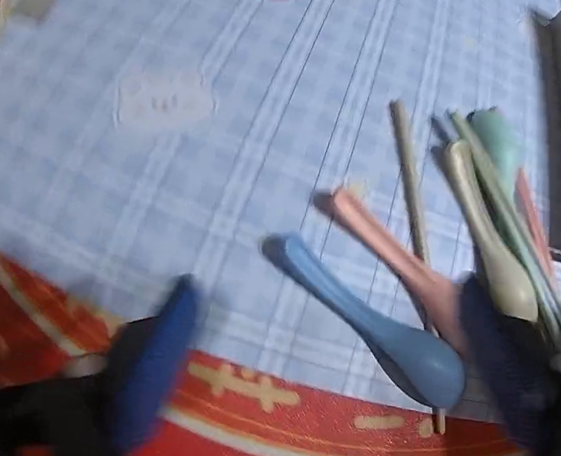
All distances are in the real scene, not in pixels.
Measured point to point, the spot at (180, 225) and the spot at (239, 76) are 4.4 inches apart.
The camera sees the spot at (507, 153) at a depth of 10.8 inches.
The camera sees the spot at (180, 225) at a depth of 9.6 inches.
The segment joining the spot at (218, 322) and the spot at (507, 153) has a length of 9.1 inches.
